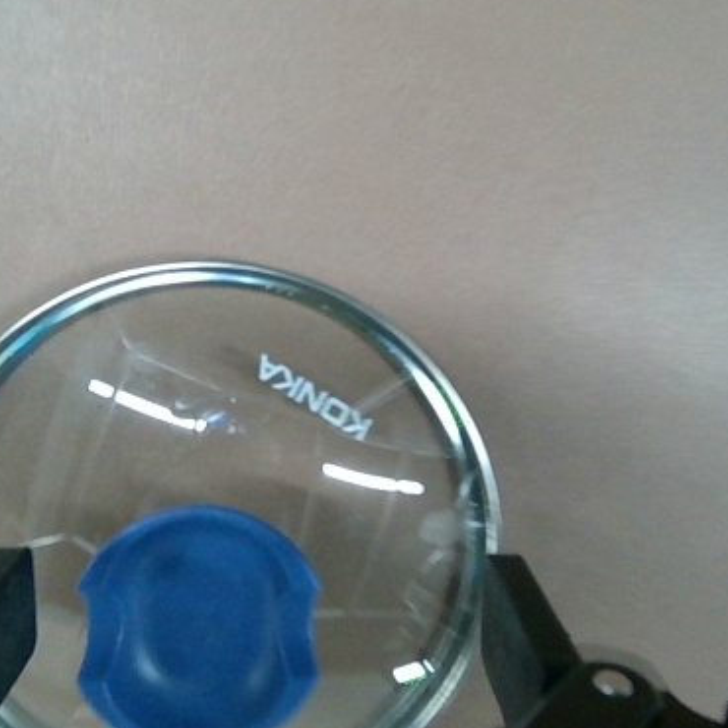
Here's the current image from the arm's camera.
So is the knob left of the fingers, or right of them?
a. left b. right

a. left

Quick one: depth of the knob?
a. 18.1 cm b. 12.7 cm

a. 18.1 cm

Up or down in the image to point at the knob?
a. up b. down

b. down

